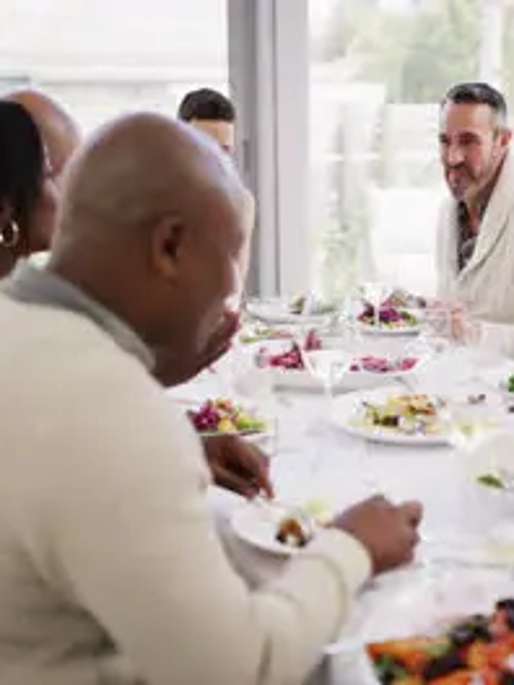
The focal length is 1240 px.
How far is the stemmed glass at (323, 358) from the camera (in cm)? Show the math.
Opposite edges: (345, 322), (329, 400)
True span ~ 15.7 cm
Apparent span = sqrt((345 - 329)**2 + (400 - 322)**2) = 80 px
Distance from the camera = focal length * true span / apparent span = 1240 * 15.7 / 80 = 243.3 cm
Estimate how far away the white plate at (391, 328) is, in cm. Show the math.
Opposite edges: (357, 329), (420, 329)
True span ~ 15.8 cm
Apparent span = 420 - 357 = 63 px
Distance from the camera = focal length * true span / apparent span = 1240 * 15.8 / 63 = 311.0 cm
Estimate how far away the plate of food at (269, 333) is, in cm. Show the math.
Opposite edges: (237, 336), (293, 332)
True span ~ 14.5 cm
Apparent span = sqrt((293 - 237)**2 + (336 - 332)**2) = 56 px
Distance from the camera = focal length * true span / apparent span = 1240 * 14.5 / 56 = 321.1 cm
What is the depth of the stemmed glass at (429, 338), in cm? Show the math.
Opposite edges: (425, 307), (425, 368)
True span ~ 14.5 cm
Apparent span = 368 - 307 = 61 px
Distance from the camera = focal length * true span / apparent span = 1240 * 14.5 / 61 = 294.8 cm
